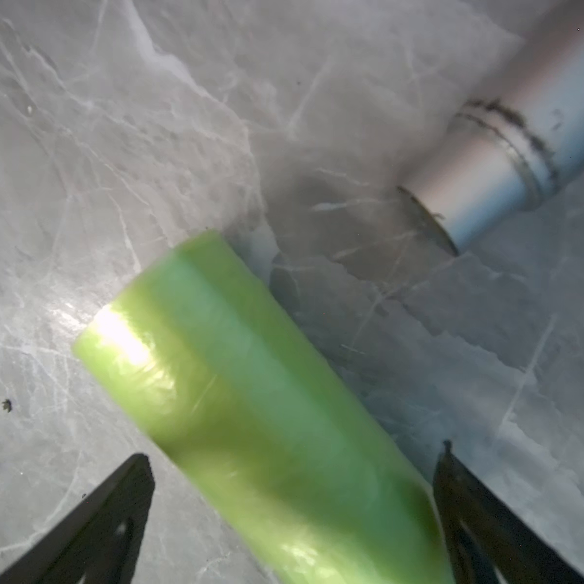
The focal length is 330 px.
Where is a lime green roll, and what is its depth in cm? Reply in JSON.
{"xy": [194, 349], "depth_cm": 7.6}
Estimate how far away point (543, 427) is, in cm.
11.7
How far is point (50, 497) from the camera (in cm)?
14.8
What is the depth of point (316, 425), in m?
0.082
